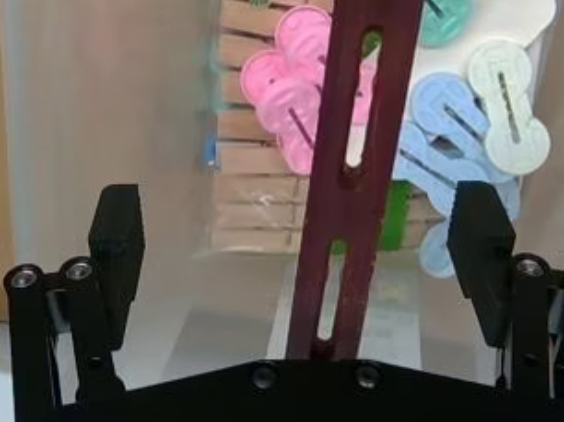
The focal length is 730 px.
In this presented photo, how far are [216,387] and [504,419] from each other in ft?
0.15

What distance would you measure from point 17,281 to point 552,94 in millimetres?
255

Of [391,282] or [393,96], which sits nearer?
[393,96]

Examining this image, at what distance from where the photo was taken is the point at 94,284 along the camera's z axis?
0.506ft

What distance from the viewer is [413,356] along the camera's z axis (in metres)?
0.30

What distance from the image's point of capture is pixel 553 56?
31.6 cm

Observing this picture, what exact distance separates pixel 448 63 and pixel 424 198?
2.47 inches

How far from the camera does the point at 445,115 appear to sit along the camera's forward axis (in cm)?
28.4

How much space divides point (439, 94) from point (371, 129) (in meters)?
0.14

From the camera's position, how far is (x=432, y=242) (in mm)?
318

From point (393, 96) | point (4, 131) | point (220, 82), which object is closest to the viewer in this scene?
point (393, 96)

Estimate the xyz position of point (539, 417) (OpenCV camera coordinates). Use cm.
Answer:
(4.1, 3.3, 12.1)

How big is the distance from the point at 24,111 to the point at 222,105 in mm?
120

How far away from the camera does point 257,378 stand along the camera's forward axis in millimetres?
127

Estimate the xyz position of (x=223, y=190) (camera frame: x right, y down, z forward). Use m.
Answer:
(-0.025, -0.009, 0.313)

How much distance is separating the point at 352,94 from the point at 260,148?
15.1 cm

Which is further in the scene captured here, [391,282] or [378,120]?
[391,282]

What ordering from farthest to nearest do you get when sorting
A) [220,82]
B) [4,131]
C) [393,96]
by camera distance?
[4,131], [220,82], [393,96]

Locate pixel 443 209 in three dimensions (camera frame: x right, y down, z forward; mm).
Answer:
(63, -1, 289)

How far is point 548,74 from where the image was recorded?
0.32 metres

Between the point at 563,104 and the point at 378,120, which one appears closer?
the point at 378,120

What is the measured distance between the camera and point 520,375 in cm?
14.0

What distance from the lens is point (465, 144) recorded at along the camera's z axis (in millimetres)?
287
